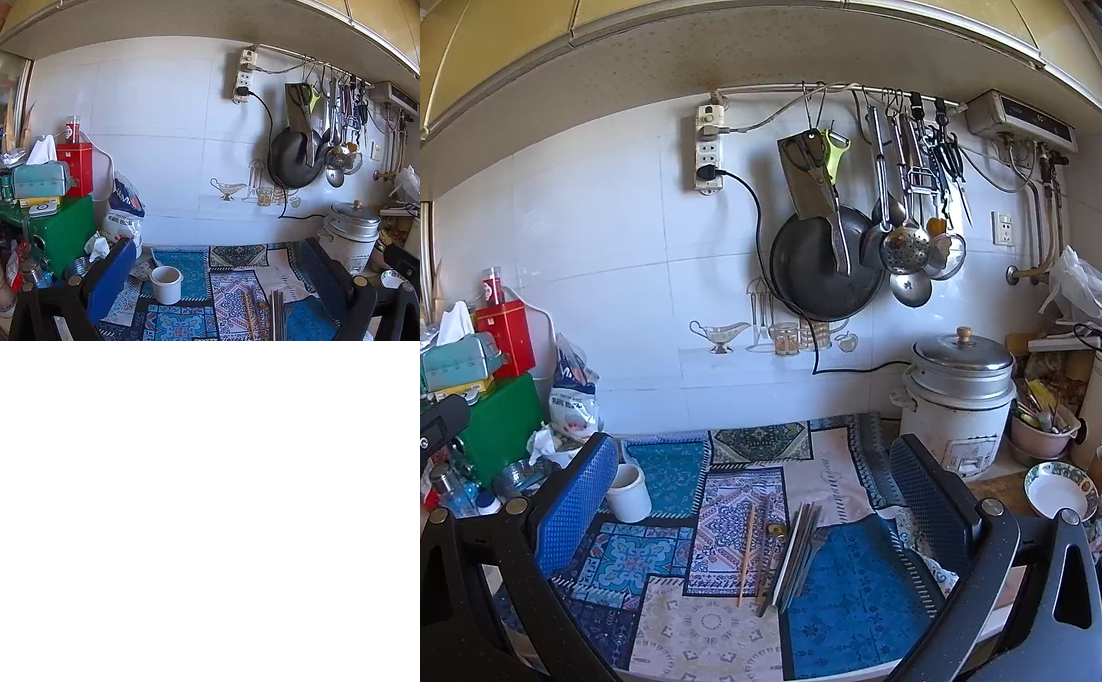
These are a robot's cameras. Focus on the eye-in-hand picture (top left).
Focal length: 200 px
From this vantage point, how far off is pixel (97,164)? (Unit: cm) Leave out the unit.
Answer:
66.4
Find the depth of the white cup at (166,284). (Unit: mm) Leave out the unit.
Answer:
452
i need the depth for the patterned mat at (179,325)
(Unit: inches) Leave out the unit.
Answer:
15.6
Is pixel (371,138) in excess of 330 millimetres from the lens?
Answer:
Yes.
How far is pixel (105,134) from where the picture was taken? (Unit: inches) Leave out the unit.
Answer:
25.6
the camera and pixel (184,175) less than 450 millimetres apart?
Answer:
No.
